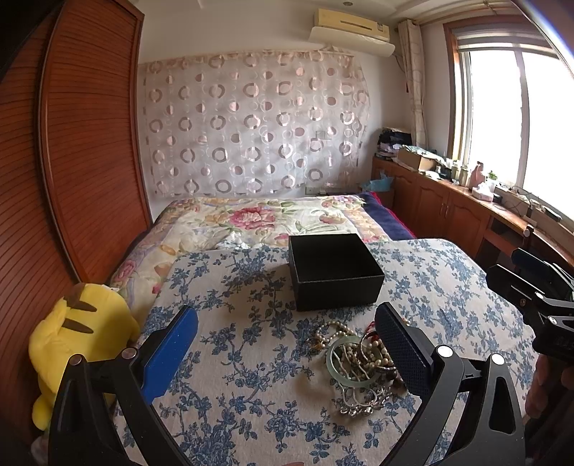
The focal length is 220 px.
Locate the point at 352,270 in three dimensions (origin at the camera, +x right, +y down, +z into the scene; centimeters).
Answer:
(11.7, 4.7, 38.2)

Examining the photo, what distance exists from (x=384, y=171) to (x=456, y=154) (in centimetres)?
80.2

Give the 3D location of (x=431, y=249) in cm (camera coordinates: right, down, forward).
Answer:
(34.9, 1.3, 45.4)

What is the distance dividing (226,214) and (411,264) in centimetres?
112.0

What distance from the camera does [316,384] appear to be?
212mm

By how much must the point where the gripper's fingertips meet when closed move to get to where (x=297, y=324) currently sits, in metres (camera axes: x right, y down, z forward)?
(0.016, 0.076, 0.161)

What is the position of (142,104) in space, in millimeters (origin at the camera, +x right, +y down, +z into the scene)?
(-1419, -1381, 1500)

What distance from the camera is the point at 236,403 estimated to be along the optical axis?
18.8cm

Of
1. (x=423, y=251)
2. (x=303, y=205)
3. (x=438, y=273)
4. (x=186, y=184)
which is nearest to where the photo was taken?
(x=438, y=273)

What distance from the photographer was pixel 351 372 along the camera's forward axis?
0.22m

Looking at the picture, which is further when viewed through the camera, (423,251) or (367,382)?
(423,251)

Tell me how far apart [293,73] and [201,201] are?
4.950 ft

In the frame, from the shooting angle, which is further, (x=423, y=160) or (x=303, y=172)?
(x=303, y=172)

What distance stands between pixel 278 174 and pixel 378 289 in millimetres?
2010

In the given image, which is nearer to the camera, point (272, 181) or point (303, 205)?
point (303, 205)

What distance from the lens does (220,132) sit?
1.84 meters

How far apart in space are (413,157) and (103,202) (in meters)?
2.18

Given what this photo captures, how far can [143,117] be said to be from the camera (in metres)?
1.57

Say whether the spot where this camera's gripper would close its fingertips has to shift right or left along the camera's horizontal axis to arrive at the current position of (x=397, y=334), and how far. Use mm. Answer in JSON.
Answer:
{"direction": "right", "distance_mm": 50}

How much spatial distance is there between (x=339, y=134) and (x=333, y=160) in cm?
27.5

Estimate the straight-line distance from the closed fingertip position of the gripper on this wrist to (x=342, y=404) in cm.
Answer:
16.2

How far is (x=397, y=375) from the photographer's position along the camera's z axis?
0.663 ft

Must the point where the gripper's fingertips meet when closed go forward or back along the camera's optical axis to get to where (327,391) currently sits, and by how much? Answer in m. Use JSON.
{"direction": "forward", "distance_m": 0.072}

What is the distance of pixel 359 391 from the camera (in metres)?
0.20

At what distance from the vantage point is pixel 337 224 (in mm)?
1212

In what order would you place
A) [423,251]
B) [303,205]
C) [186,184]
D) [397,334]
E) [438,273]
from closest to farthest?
1. [397,334]
2. [438,273]
3. [423,251]
4. [303,205]
5. [186,184]

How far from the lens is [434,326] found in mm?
265
